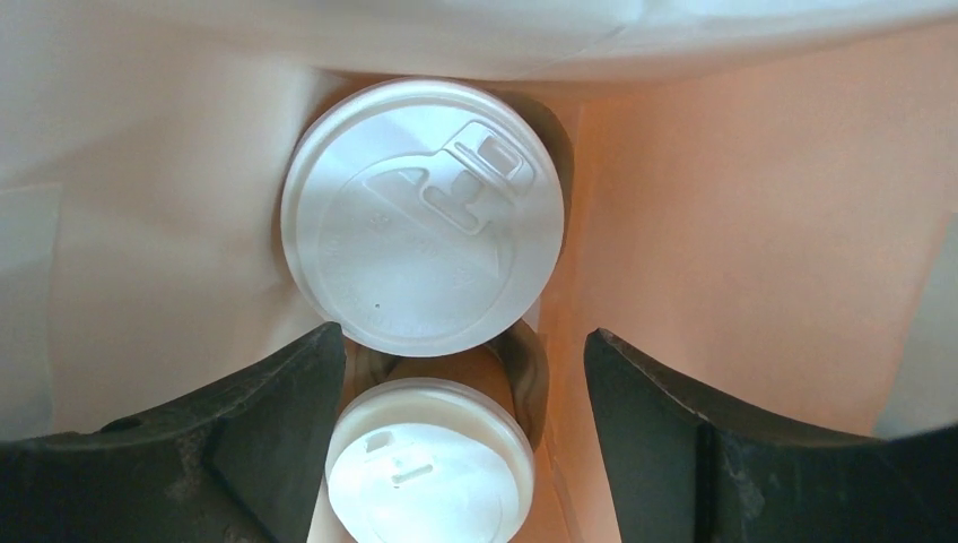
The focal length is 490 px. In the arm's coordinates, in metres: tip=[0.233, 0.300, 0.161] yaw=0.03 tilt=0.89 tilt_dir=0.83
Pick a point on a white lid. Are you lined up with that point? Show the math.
White lid: pixel (424, 192)
Where the gripper would land if lowered straight down: (459, 335)
Gap right in the picture ~ -0.008 m
Gap up in the picture ~ 0.043 m
Picture right, in the arm's axes = (cos(yaw), sin(yaw)) = (cos(0.03), sin(0.03)) = (1.000, 0.030)
Picture up, in the arm's axes = (-sin(yaw), cos(yaw)) = (-0.030, 1.000)
Move = gap right * picture right + gap up * picture up = -0.008 * (1.000, 0.030) + 0.043 * (-0.030, 1.000) = (-0.009, 0.043) m
Goal = tip + move = (0.233, 0.300) + (-0.009, 0.043) = (0.224, 0.343) m
Length of the move = sqrt((-0.009)**2 + 0.043**2) = 0.044 m
Lined up (within 0.02 m)? 0.044 >= 0.02, so no
